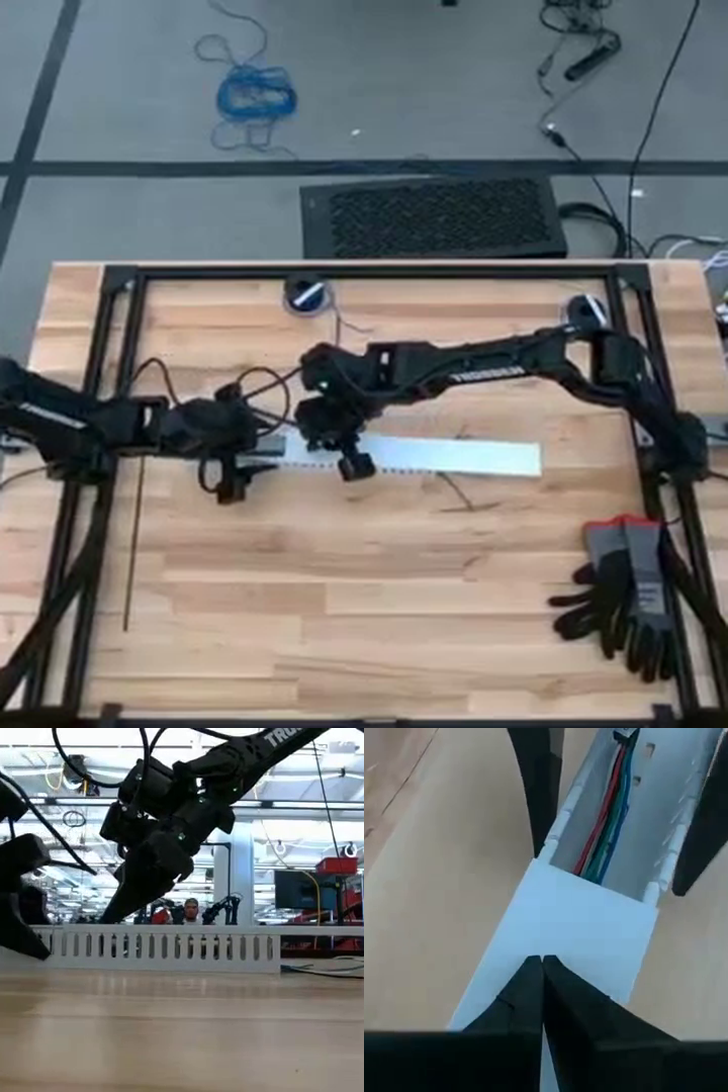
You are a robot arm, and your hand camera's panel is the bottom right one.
Depth reading at the surface at <596, 957>? Give it in mm. 105 mm
Depth reading at the flat lid @ <579, 929>? Give it in mm. 108 mm
Depth reading at the surface at <393, 935>? Give it in mm. 133 mm
